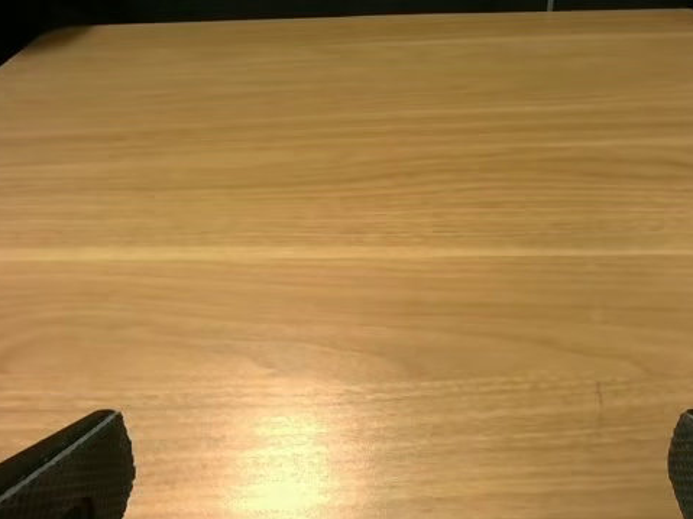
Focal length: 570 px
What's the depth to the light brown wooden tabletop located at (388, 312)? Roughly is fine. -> around 28 centimetres
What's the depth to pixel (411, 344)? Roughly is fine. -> around 27 centimetres
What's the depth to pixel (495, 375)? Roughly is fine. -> around 25 centimetres
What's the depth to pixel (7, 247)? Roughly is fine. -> around 35 centimetres
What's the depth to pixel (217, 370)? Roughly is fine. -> around 27 centimetres
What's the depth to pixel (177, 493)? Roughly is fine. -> around 23 centimetres
